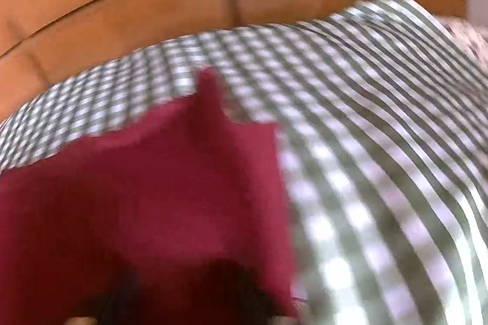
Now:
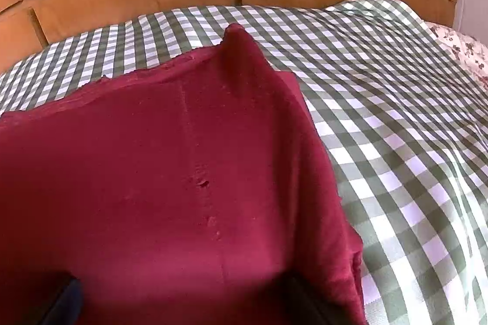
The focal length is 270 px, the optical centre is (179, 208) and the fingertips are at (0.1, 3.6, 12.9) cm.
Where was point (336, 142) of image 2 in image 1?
[315, 206]
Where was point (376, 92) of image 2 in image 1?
[380, 124]
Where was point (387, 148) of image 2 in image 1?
[381, 206]
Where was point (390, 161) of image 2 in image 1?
[382, 228]
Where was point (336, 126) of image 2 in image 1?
[320, 183]
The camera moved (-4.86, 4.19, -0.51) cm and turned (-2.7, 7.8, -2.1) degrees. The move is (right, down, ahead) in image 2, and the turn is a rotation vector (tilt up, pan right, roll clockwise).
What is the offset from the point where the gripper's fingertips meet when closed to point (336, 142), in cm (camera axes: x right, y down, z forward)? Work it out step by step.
Same point in image 1: (315, 206)
Lens distortion: too large to triangulate
Depth by eye ≈ 16.3 cm
Right of the camera ≈ 11.1 cm
Down from the camera ≈ -4.7 cm
Offset = (right, down, depth) - fingertips = (11.1, -4.7, 16.3) - (0.1, 3.6, 12.9) = (11.0, -8.3, 3.4) cm
Between the fingers? no
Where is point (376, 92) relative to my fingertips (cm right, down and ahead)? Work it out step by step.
Same point in image 1: (380, 124)
Lens distortion: too large to triangulate
Depth by eye ≈ 19.8 cm
Right of the camera ≈ 19.8 cm
Down from the camera ≈ -11.7 cm
Offset = (right, down, depth) - fingertips = (19.8, -11.7, 19.8) - (0.1, 3.6, 12.9) = (19.7, -15.3, 6.9) cm
Between the fingers? no
